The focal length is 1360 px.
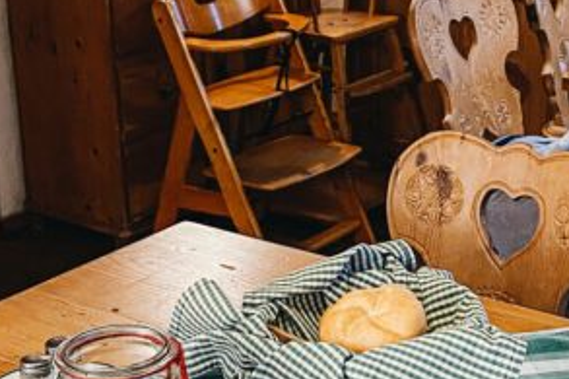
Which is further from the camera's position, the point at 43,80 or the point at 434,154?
the point at 43,80

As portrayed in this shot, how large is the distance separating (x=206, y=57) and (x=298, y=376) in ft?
9.34

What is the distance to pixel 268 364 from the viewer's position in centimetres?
144

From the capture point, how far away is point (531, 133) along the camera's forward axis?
13.5ft

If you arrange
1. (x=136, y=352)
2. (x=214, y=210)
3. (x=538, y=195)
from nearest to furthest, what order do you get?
(x=136, y=352)
(x=538, y=195)
(x=214, y=210)

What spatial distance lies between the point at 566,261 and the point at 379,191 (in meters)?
2.50

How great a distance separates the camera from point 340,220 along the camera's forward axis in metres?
4.05

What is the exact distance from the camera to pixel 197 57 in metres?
4.13

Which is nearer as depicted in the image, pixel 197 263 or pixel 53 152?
pixel 197 263

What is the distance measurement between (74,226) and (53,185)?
0.17 m

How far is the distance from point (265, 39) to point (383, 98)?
3.17ft

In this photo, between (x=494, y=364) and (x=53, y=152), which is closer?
(x=494, y=364)

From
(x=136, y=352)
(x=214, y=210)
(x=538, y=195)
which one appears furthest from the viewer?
(x=214, y=210)

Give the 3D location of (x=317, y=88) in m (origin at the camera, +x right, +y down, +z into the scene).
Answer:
(0.10, -0.29, 3.91)

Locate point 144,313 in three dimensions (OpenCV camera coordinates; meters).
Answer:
(-0.18, 0.16, 1.80)

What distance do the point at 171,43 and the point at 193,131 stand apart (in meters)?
0.27

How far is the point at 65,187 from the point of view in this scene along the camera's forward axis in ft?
13.4

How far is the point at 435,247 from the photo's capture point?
2.03m

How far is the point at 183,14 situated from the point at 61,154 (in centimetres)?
67

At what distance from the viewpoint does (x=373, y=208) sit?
4.34 meters

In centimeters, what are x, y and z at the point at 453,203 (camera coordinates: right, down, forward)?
(25, 2, 201)

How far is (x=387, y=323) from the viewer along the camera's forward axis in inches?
58.2

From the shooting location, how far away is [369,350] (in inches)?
55.9
